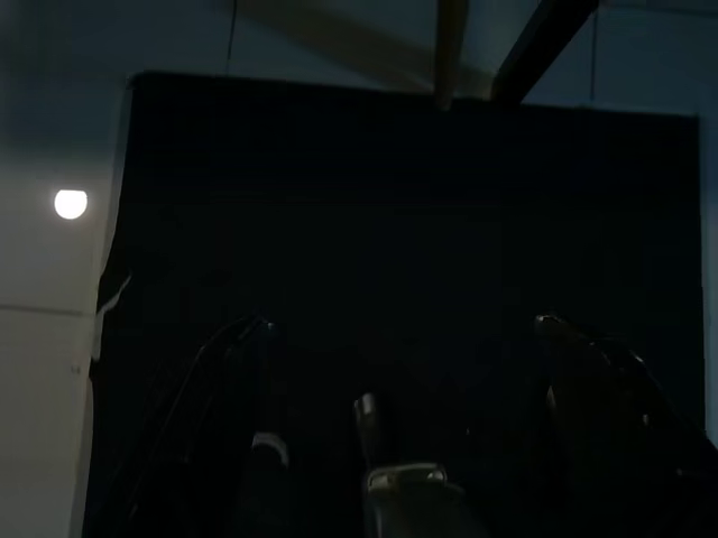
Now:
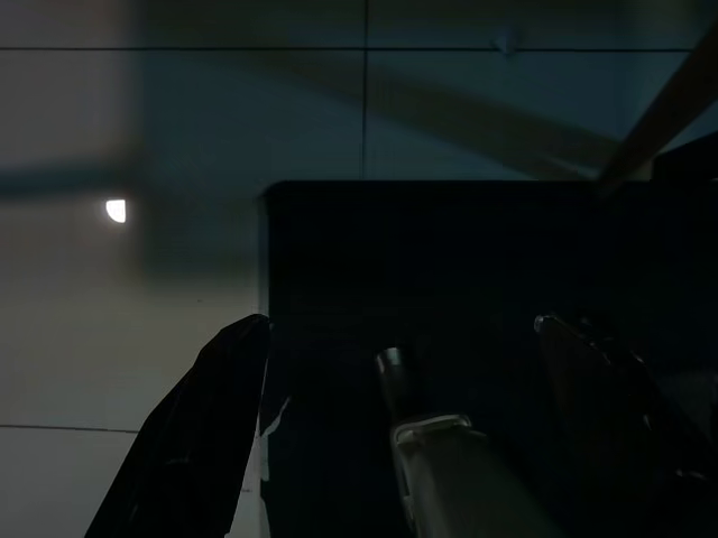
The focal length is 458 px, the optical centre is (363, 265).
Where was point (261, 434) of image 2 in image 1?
[98, 310]
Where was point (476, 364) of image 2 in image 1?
[316, 254]
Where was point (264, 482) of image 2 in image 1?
[94, 361]
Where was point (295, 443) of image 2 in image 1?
[131, 322]
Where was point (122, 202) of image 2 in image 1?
out of view
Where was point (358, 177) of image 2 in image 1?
[222, 73]
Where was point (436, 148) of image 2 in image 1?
[298, 54]
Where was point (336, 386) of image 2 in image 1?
[178, 267]
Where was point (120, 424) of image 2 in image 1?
out of view
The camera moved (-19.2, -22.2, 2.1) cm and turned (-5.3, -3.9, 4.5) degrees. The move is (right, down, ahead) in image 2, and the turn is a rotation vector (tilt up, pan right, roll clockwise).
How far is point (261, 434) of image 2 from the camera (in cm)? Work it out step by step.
In image 1: (98, 310)
Lens distortion: small
Without the rotation = (98, 310) rotated by (5.3, 3.9, -4.5) degrees = (142, 285)
Disparity in y = 285 - 434 = -149 px
Pixels from centre = 285 - 265 = 20 px
Depth = (focal length * move down - pixels from centre * move ahead) / disparity = (458 * (-22.2) - 20 * 2.1) / (-149) = (-10167.6 - 42) / (-149) = -10209.6 / (-149) = 68.5 cm
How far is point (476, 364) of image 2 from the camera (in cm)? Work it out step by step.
In image 1: (316, 254)
Lens distortion: small
Without the rotation = (316, 254) rotated by (5.3, 3.9, -4.5) degrees = (345, 214)
Disparity in y = 214 - 364 = -150 px
Pixels from centre = 214 - 265 = -51 px
Depth = (focal length * move down - pixels from centre * move ahead) / disparity = (458 * (-22.2) - (-51) * 2.1) / (-150) = (-10167.6 - (-107.1)) / (-150) = -10060.5 / (-150) = 67.1 cm
